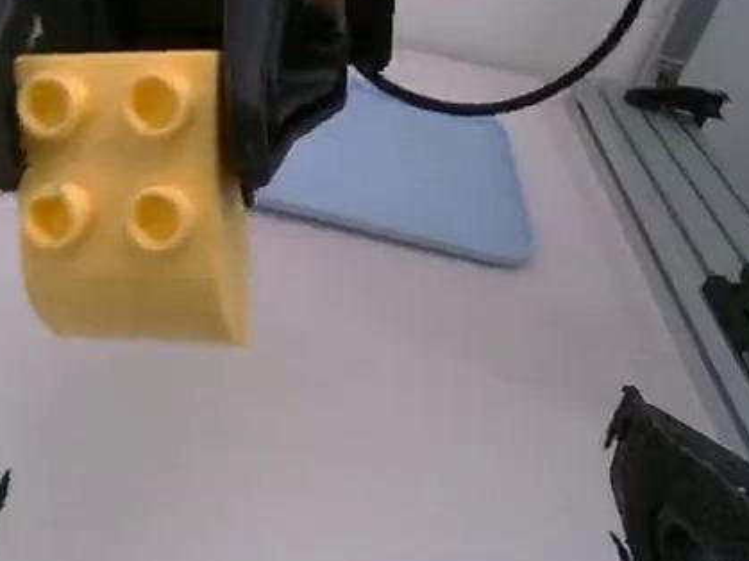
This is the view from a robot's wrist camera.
- Side offset from my fingertips to the block located at <138, 195>?
- 0.9 in to the left
- Along the line the hand is pointing, how far ahead of the fingertips does the block located at <138, 195> lie?
- 0.7 in
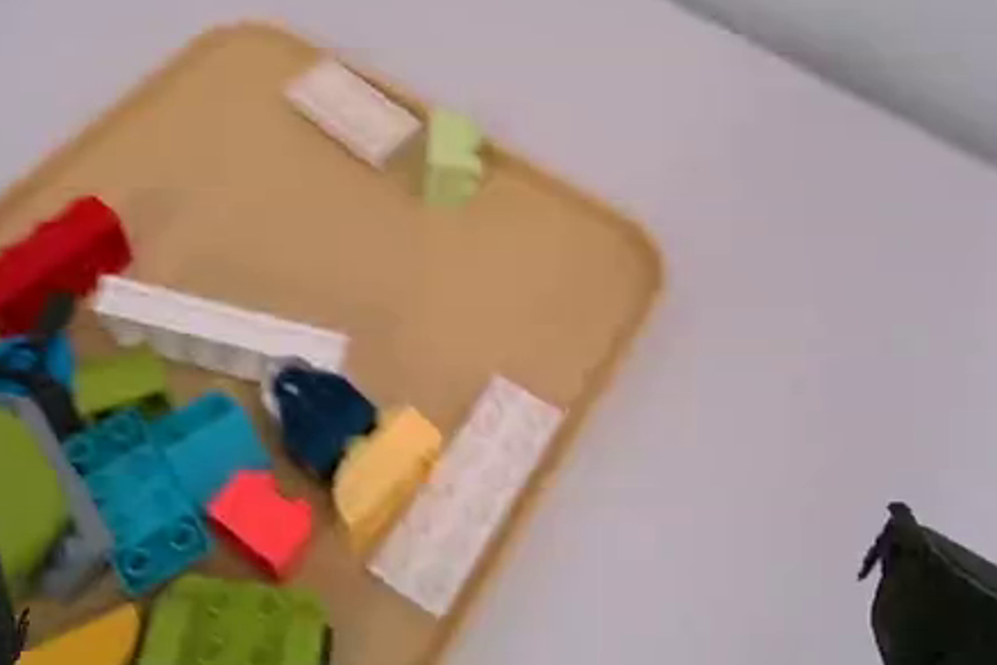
- Side offset from my fingertips to the white plate located at <466, 493>?
- 0.4 in to the right
- Along the line the hand is pointing, how far ahead of the fingertips does the small white brick located at <355, 114> lie?
- 14.0 in
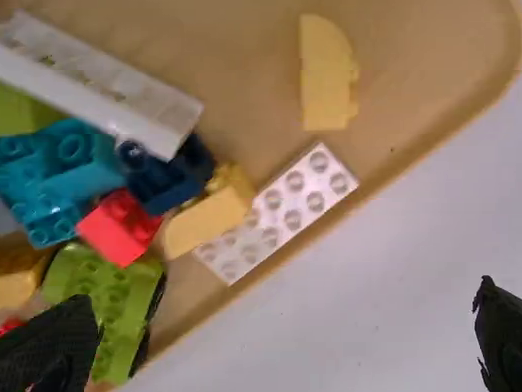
- Side offset from my fingertips to the tray located at <431, 37>?
- 2.8 in to the right
- Along the line the hand is pointing, how far ahead of the fingertips does the tray located at <431, 37> lie?
- 5.0 in
